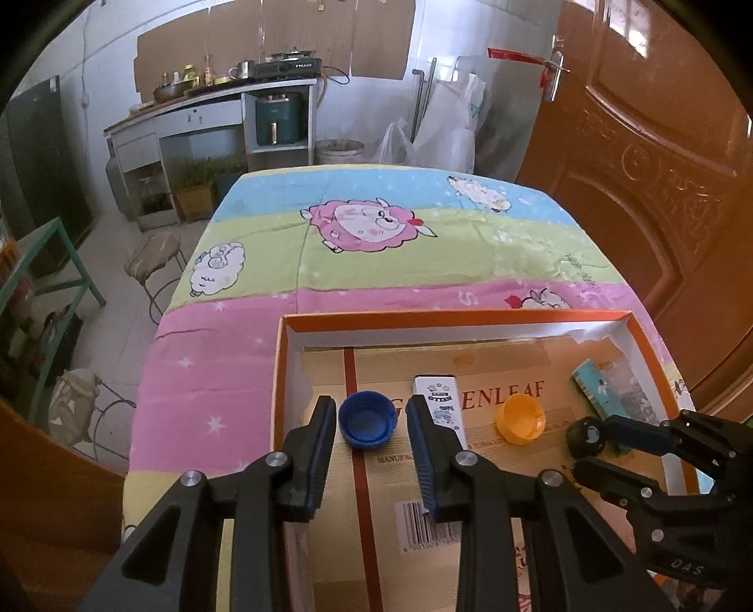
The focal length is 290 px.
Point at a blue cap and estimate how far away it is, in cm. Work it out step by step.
Location: (366, 419)
Opposite edges: (368, 390), (368, 450)
Apparent size = 450 - 390 = 60 px
Actual size ≈ 3.1 cm
Depth = focal length · actual size / apparent size = 290 · 3.1 / 60 = 15.0 cm
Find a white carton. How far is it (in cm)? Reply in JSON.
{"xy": [442, 407], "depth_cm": 14.8}
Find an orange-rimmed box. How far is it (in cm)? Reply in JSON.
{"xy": [452, 316], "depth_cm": 17.0}
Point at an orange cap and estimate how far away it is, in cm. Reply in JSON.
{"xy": [521, 418], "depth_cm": 14.8}
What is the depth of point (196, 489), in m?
0.059
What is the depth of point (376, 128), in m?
1.483
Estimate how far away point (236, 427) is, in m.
0.143
